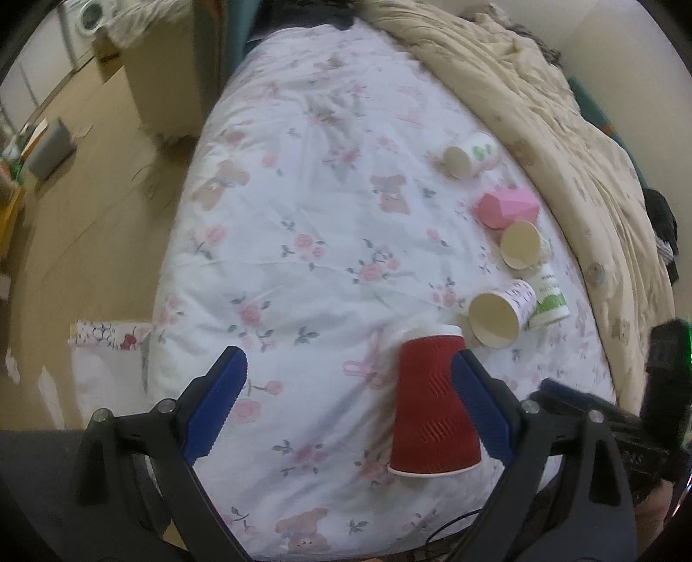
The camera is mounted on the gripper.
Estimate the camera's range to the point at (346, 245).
~10.6 inches
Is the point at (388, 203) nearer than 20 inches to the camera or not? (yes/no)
Yes
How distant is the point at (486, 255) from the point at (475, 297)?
~3.6 inches
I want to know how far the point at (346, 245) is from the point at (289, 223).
~2.4 inches
